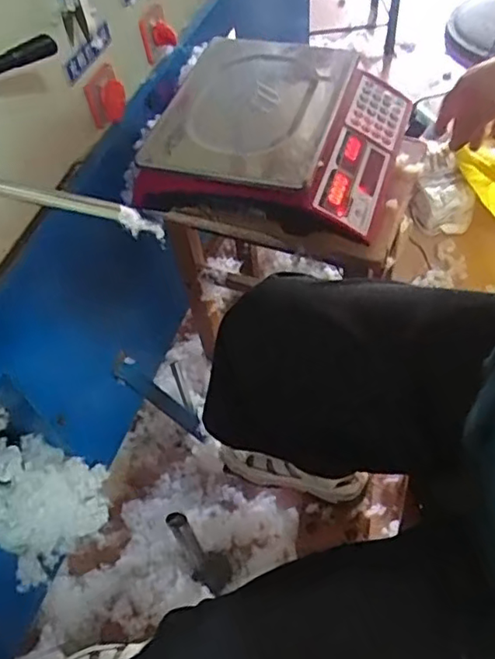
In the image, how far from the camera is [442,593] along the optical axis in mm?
446

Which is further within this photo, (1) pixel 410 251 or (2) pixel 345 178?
(1) pixel 410 251

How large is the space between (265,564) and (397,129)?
2.279ft

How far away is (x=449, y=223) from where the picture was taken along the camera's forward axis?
1323 millimetres

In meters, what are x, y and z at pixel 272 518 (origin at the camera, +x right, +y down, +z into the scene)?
(0.042, 0.316, 0.990)

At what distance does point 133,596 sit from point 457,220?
101.5 centimetres

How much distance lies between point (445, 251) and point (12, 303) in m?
0.895

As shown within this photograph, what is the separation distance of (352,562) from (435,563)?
2.81 inches

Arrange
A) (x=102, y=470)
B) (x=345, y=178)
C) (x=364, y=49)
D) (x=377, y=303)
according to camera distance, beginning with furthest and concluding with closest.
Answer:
(x=364, y=49) → (x=102, y=470) → (x=345, y=178) → (x=377, y=303)

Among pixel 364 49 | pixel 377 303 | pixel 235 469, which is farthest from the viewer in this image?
pixel 364 49

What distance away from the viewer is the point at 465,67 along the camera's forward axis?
1.703 meters

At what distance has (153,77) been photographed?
82.2cm

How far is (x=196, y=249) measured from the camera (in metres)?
0.973

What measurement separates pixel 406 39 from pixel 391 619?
5.663ft

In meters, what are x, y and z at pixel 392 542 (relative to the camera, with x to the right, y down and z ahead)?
(0.128, 0.187, 0.518)

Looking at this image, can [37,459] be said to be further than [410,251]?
No

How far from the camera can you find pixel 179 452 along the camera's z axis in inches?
42.99

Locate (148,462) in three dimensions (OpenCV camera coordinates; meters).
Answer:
(-0.179, 0.241, 1.075)

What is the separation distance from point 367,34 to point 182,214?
1.321m

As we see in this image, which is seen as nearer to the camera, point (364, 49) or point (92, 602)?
point (92, 602)

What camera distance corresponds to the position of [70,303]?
37.59 inches

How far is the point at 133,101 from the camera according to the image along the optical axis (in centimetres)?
79.2

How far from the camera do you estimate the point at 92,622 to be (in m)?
0.920
